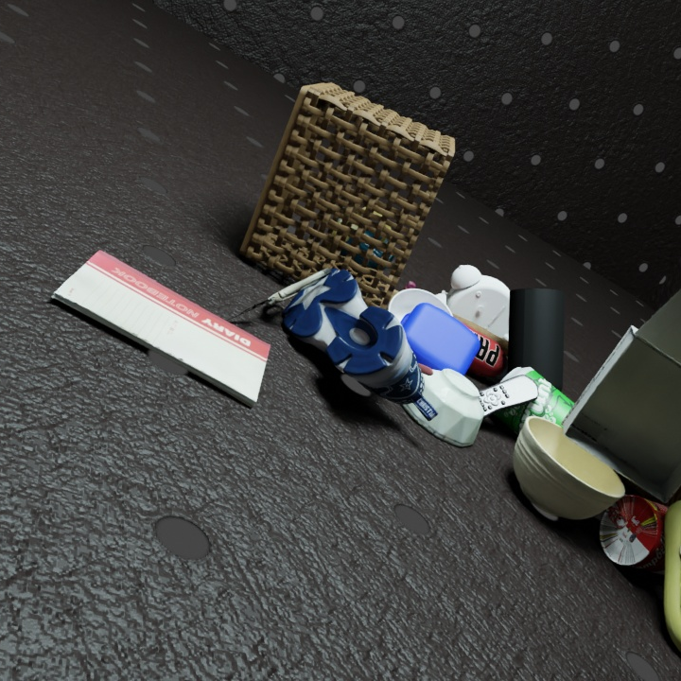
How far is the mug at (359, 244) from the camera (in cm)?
143.8
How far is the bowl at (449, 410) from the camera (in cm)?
110.9
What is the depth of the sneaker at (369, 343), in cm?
106.6
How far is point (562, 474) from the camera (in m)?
1.05
